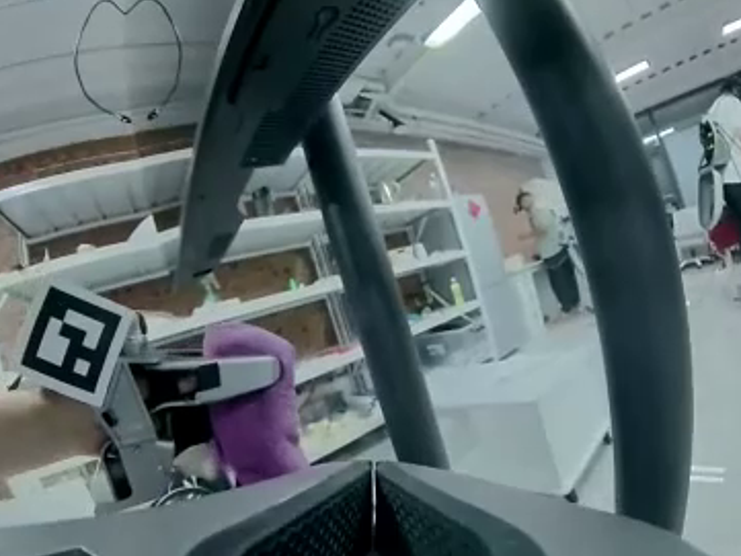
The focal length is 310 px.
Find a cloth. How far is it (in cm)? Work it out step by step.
Position in the image: (253, 419)
Opposite edges: (210, 406), (294, 397)
Apparent span = sqrt((294 - 210)^2 + (406 - 397)^2) = 84 px
Real span ≈ 7.1 cm
Distance = focal length * real span / apparent span = 310 * 7.1 / 84 = 26.2 cm
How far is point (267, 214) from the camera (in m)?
1.660
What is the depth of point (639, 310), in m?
0.130
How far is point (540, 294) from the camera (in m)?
3.452
